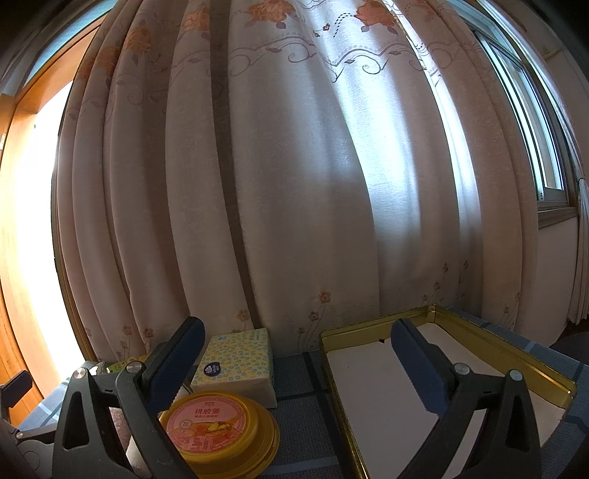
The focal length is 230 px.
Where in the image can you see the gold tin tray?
(497,343)

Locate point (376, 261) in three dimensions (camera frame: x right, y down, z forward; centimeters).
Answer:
(12.1, 1.3, 33.2)

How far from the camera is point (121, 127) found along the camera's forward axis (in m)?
0.225

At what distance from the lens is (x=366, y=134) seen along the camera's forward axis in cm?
32.1

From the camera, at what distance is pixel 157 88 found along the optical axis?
25.1cm

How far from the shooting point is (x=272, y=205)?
0.303 metres

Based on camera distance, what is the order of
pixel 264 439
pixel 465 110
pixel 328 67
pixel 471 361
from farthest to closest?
1. pixel 328 67
2. pixel 465 110
3. pixel 471 361
4. pixel 264 439

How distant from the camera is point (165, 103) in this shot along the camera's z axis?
0.259 meters

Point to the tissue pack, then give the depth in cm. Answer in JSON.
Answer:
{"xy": [237, 363], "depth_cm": 23.8}

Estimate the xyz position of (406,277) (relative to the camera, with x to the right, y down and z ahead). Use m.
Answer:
(0.188, 0.042, 0.356)

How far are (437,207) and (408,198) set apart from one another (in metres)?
0.060

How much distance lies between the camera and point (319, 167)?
0.296 metres

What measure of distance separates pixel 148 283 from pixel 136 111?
0.900ft

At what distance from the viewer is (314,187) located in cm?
30.1

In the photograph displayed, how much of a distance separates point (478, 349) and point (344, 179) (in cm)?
29.8

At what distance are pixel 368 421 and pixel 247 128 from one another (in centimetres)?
38.8

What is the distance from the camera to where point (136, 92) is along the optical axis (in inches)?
9.05

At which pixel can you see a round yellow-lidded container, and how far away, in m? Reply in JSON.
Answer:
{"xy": [217, 427], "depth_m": 0.137}

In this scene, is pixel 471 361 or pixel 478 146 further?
pixel 478 146

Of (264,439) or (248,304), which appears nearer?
(264,439)
